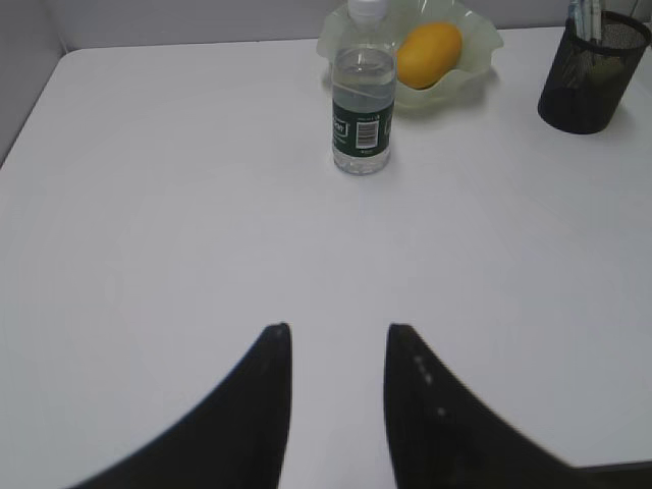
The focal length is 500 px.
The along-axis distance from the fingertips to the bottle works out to 343 millimeters.
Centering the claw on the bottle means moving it 28 millimeters to the right and 55 millimeters up.
